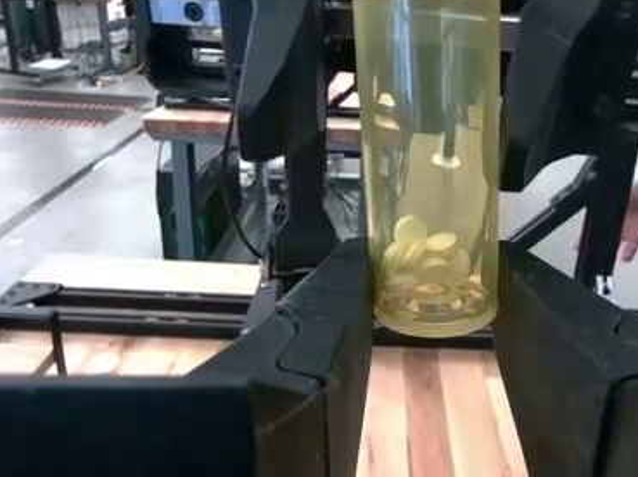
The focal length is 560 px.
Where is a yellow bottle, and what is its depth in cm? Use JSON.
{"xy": [429, 140], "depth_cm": 9.7}
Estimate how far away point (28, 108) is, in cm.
444.1
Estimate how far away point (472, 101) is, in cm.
9.8
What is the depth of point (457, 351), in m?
0.695
